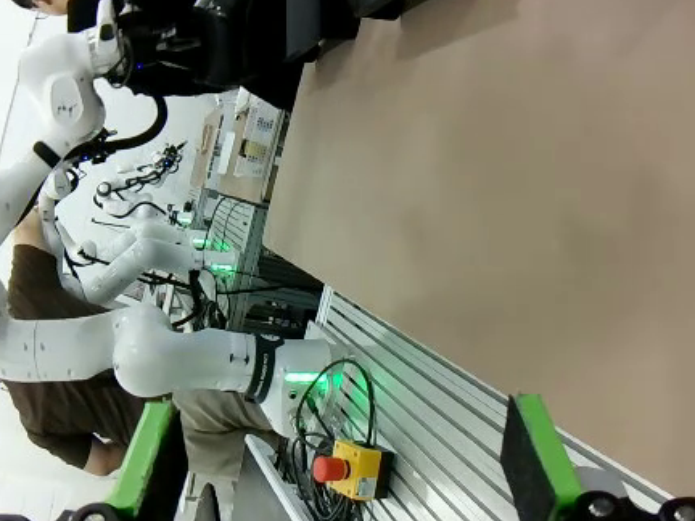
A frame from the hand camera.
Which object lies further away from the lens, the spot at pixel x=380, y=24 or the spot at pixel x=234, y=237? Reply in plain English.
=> The spot at pixel x=234, y=237 is deeper.
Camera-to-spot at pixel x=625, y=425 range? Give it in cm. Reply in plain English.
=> 30.3 cm.
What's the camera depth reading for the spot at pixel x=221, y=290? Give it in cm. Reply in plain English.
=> It's 205.7 cm away.
